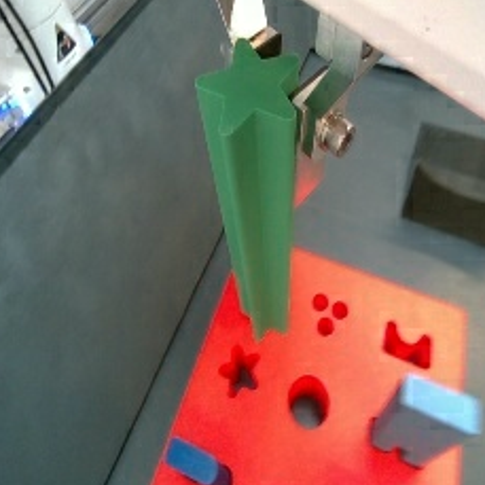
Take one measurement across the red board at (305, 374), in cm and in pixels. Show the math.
True size ≈ 24.0 cm
Edge pixels: (196, 371), (462, 380)
Apparent size = sqrt((462 - 196)^2 + (380 - 371)^2) = 266 px
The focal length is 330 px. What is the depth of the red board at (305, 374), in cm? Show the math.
Distance from the camera = focal length * true size / apparent size = 330 * 24.0 / 266 = 29.8 cm
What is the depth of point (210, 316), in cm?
39.5
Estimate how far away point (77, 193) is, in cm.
33.4
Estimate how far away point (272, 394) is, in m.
0.300
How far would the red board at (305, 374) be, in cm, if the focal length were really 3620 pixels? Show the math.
Distance from the camera = focal length * true size / apparent size = 3620 * 24.0 / 266 = 326.6 cm
